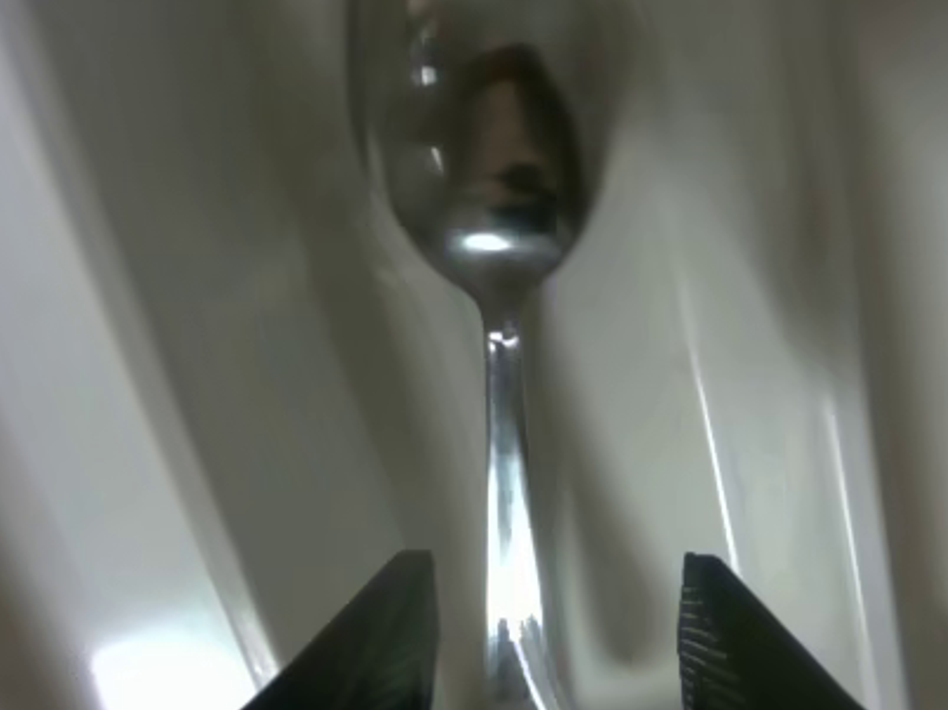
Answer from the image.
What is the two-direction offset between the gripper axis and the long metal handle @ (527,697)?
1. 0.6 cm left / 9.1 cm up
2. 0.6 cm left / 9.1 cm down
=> 2
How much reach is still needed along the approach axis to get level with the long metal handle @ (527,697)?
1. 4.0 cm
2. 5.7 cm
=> 2
